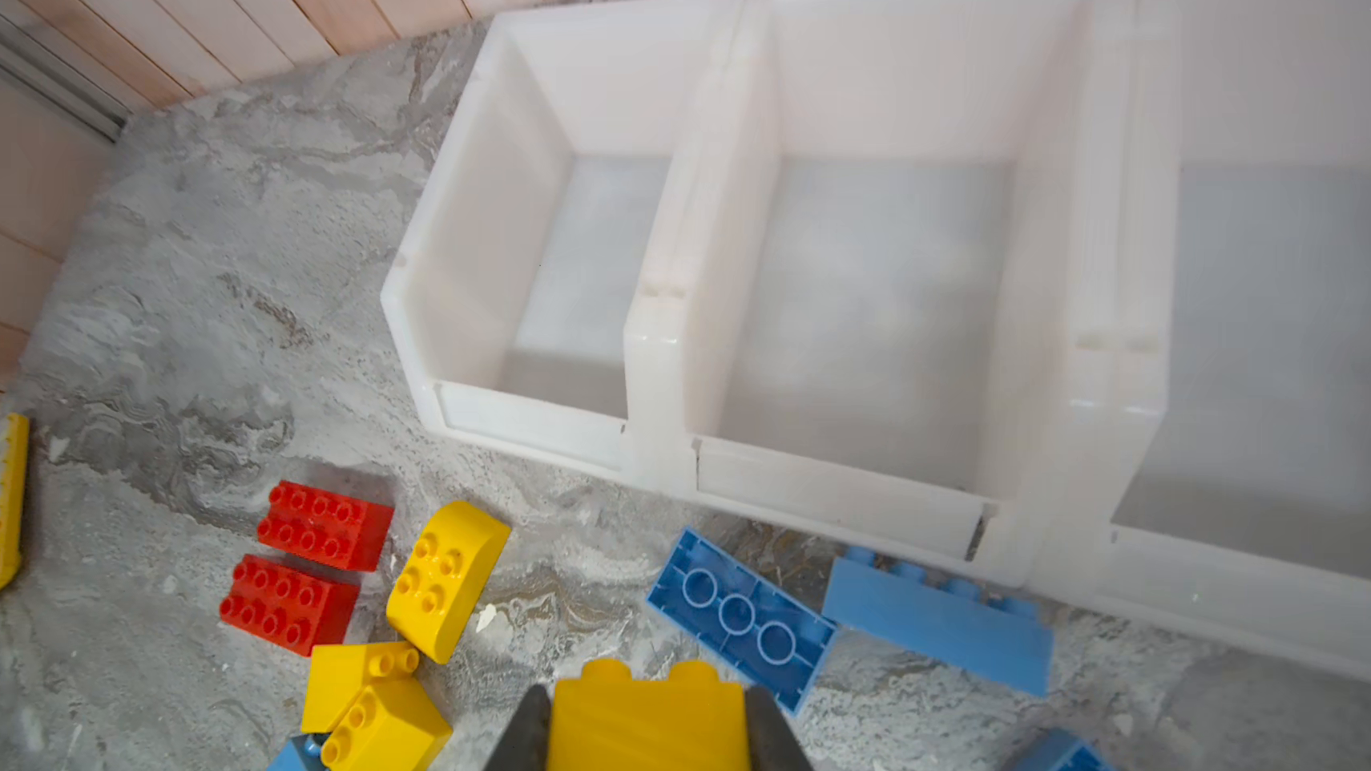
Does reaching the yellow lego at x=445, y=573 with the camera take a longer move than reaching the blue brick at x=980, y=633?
Yes

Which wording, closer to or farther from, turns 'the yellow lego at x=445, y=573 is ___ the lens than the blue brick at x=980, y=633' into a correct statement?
Farther from

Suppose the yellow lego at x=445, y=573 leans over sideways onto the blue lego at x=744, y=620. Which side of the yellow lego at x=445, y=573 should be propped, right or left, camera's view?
Right

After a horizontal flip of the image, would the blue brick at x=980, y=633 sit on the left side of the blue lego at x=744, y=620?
Yes

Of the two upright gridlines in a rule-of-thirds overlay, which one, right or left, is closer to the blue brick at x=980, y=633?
Right

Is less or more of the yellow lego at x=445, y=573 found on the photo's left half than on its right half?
More

